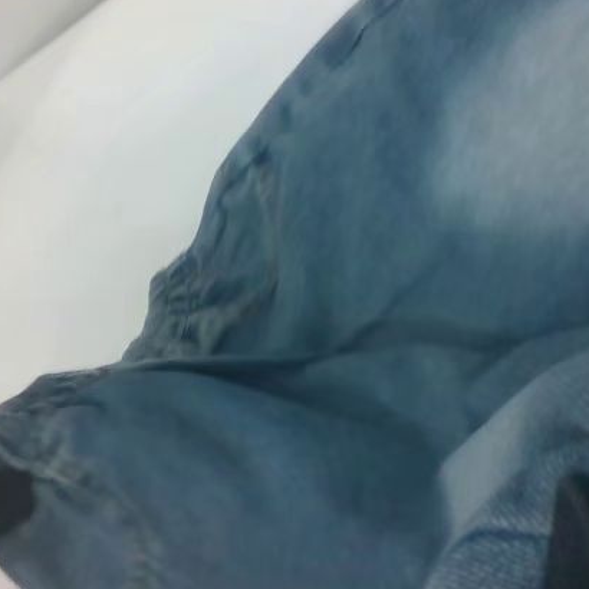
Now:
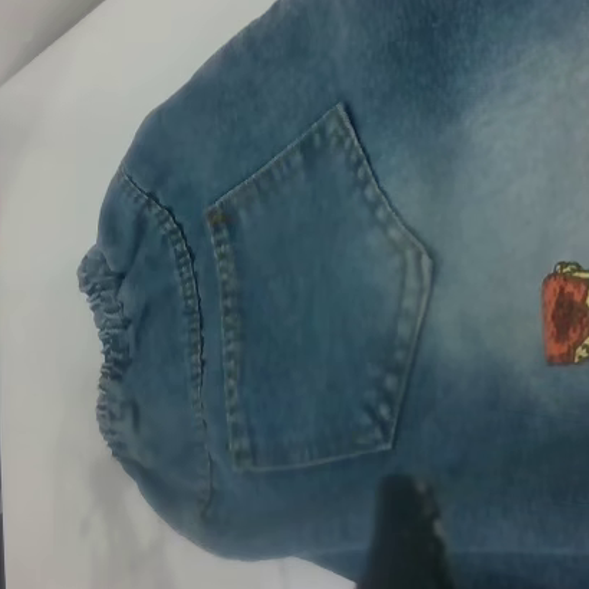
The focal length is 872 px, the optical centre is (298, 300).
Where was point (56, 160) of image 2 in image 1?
[57, 133]
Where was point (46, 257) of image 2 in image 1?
[38, 221]
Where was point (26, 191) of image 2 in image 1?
[19, 169]
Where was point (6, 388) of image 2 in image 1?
out of view
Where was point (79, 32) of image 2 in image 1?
[91, 20]
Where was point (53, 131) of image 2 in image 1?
[55, 109]
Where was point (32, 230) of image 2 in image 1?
[23, 202]
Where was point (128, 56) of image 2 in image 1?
[142, 30]
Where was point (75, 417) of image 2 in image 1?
[61, 354]
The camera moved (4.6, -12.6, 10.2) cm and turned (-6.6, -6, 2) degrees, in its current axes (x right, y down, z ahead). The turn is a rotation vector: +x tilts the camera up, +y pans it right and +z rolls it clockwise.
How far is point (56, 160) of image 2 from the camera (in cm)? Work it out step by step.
In image 1: (57, 133)
Lens distortion: small
Corrected for the turn = (57, 133) rotated by (6.6, 6, -2) degrees = (140, 38)
Disparity in y = 38 - 160 = -122 px
Pixels from centre = 38 - 300 = -262 px
Depth = (focal length * move down - pixels from centre * move ahead) / disparity = (872 * (-12.6) - (-262) * 10.2) / (-122) = (-10987.2 - (-2672.4)) / (-122) = -8314.8 / (-122) = 68.2 cm
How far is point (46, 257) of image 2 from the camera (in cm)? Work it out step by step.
In image 1: (38, 221)
Lens distortion: small
Corrected for the turn = (38, 221) rotated by (6.6, 6, -2) degrees = (127, 129)
Disparity in y = 129 - 257 = -128 px
Pixels from centre = 129 - 300 = -171 px
Depth = (focal length * move down - pixels from centre * move ahead) / disparity = (872 * (-12.6) - (-171) * 10.2) / (-128) = (-10987.2 - (-1744.2)) / (-128) = -9243 / (-128) = 72.2 cm
